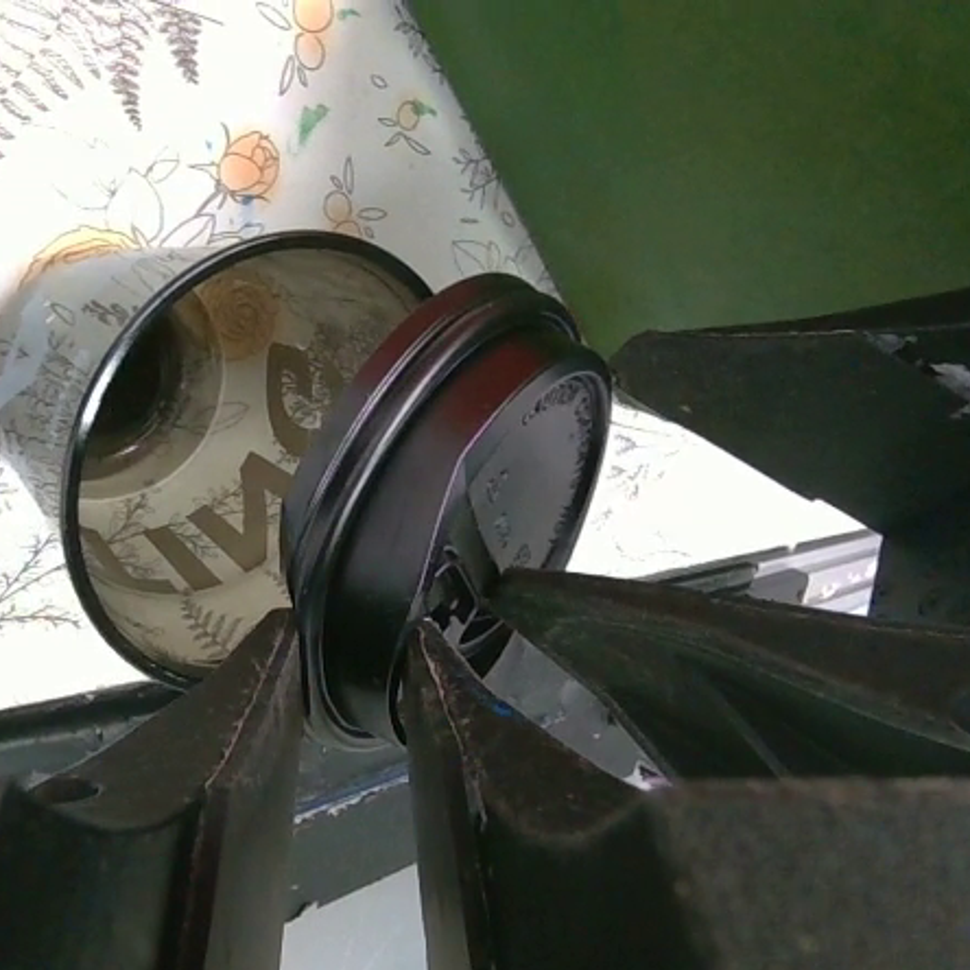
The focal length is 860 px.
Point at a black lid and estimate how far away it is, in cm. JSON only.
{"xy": [448, 470], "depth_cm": 12.3}
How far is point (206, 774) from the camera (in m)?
0.08
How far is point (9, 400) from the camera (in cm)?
19.7
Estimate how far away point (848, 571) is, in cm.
64.6
